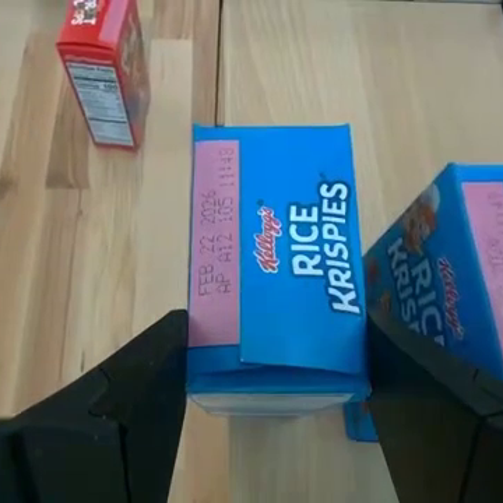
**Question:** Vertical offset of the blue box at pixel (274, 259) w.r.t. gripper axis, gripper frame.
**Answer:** Up by 2 centimeters.

